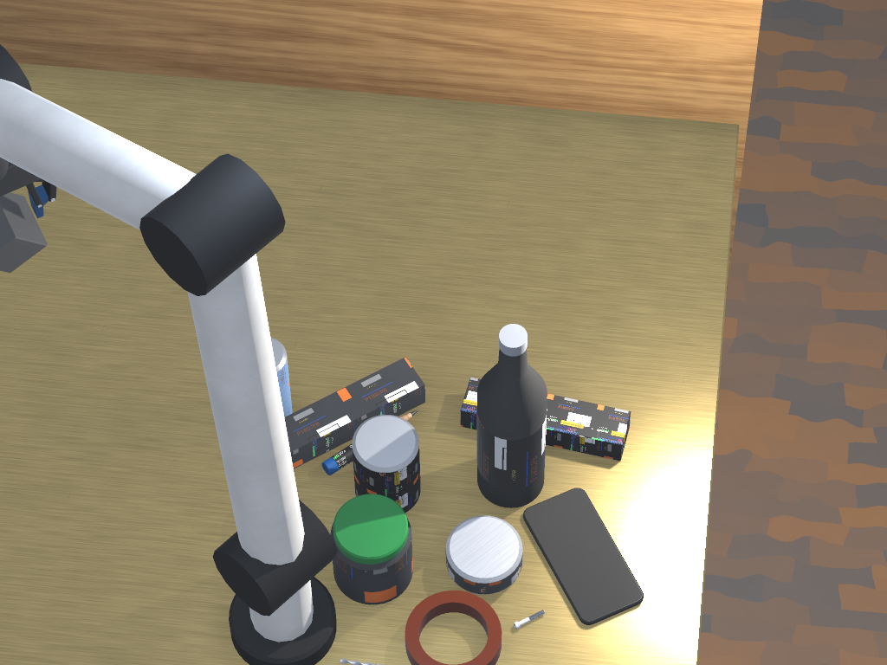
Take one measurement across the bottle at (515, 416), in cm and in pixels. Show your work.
Actual size ~ 7.4 cm
Opposite edges: (477, 416), (546, 416)
Size in pixels = 546 - 477 = 69 px
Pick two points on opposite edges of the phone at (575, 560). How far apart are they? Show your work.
Actual size ~ 7.7 cm
Opposite edges: (554, 572), (613, 539)
Size in pixels = sqrt((613 - 554)**2 + (572 - 539)**2) = 68 px
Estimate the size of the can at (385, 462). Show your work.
Actual size ~ 9.0 cm
Opposite edges: (384, 415), (387, 496)
Size in pixels = sqrt((387 - 384)**2 + (496 - 415)**2) = 81 px
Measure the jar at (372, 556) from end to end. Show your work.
Actual size ~ 12.6 cm
Opposite edges: (369, 494), (375, 603)
Size in pixels = sqrt((375 - 369)**2 + (603 - 494)**2) = 109 px
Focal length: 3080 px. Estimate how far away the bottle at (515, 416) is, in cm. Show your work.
Depth = focal length * actual size / size in pixels = 3080 * 7.4 / 69 = 330.3 cm
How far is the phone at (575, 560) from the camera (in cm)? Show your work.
Depth = focal length * actual size / size in pixels = 3080 * 7.7 / 68 = 348.8 cm
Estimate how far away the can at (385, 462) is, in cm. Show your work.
Depth = focal length * actual size / size in pixels = 3080 * 9.0 / 81 = 342.2 cm
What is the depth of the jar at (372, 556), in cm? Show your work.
Depth = focal length * actual size / size in pixels = 3080 * 12.6 / 109 = 356.0 cm
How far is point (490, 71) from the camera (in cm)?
371.5
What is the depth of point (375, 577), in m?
3.339
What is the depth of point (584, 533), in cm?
343.4
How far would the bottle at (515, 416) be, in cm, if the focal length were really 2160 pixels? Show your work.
Depth = focal length * actual size / size in pixels = 2160 * 7.4 / 69 = 231.7 cm
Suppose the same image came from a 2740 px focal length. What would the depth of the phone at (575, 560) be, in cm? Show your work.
Depth = focal length * actual size / size in pixels = 2740 * 7.7 / 68 = 310.3 cm
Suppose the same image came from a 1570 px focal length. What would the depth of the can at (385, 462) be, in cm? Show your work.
Depth = focal length * actual size / size in pixels = 1570 * 9.0 / 81 = 174.4 cm
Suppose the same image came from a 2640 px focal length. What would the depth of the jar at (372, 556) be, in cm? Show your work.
Depth = focal length * actual size / size in pixels = 2640 * 12.6 / 109 = 305.2 cm
